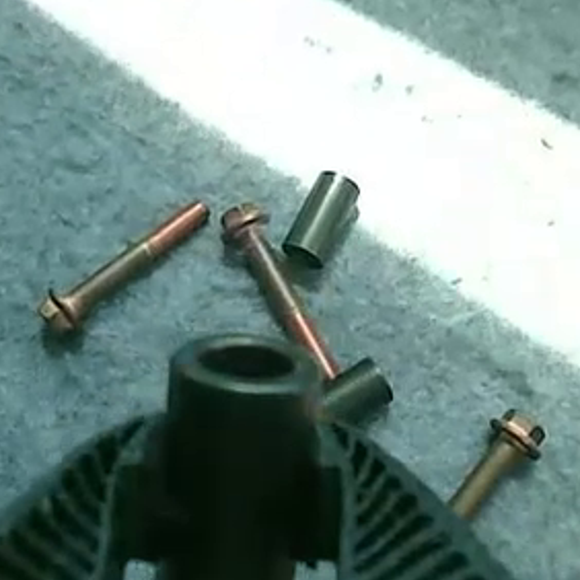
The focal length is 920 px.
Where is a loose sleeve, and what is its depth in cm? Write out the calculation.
Position in the image: (319, 216)
Endpoints: (302, 265), (346, 178)
Span in the image = √((346 − 302)² + (265 − 178)²) = 97 px
Actual span ≈ 3.7 cm
Distance = focal length × actual span ÷ span in the image = 920 × 3.7 ÷ 97 = 35.1 cm
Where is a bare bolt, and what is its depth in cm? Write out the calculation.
Position in the image: (120, 268)
Endpoints: (46, 324), (196, 202)
Span in the image = √((196 − 46)² + (324 − 202)²) = 193 px
Actual span ≈ 7.3 cm
Distance = focal length × actual span ÷ span in the image = 920 × 7.3 ÷ 193 = 34.8 cm
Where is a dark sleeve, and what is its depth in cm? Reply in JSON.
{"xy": [227, 492], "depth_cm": 11.2}
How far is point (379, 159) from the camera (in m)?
0.370
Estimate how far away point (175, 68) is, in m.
0.388
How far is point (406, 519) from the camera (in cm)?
10.3
